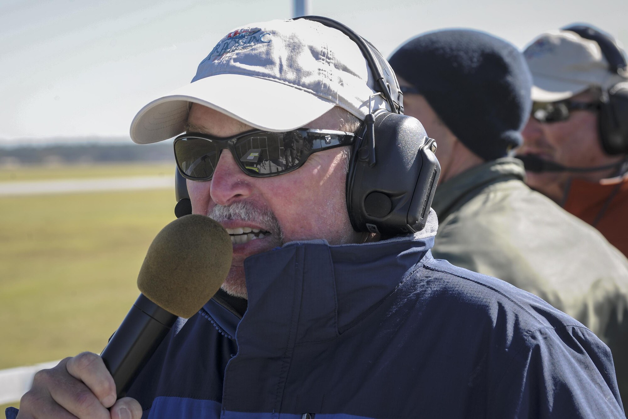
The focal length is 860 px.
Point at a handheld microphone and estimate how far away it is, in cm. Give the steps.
Pixel: (168, 291)
Endpoints: (113, 378), (214, 221)
Apparent size = √((214 − 113)² + (378 − 221)²) = 187 px
Physical size ≈ 14.2 cm
Distance = focal length × physical size / apparent size = 860 × 14.2 / 187 = 65.3 cm
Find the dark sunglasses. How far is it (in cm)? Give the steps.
Pixel: (254, 151)
Endpoints: (175, 158), (353, 140)
Apparent size = √((353 − 175)² + (158 − 140)²) = 179 px
Physical size ≈ 15.8 cm
Distance = focal length × physical size / apparent size = 860 × 15.8 / 179 = 75.9 cm
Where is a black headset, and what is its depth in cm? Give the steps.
Pixel: (378, 159)
Endpoints: (368, 42), (385, 234)
Apparent size = √((385 − 368)² + (234 − 42)²) = 193 px
Physical size ≈ 16.9 cm
Distance = focal length × physical size / apparent size = 860 × 16.9 / 193 = 75.3 cm
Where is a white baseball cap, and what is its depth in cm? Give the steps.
Pixel: (268, 81)
Endpoints: (132, 121), (364, 60)
Apparent size = √((364 − 132)² + (121 − 60)²) = 240 px
Physical size ≈ 21.2 cm
Distance = focal length × physical size / apparent size = 860 × 21.2 / 240 = 76.0 cm
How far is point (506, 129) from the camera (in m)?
1.182
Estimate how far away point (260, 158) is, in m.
0.753
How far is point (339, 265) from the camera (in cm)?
70.5
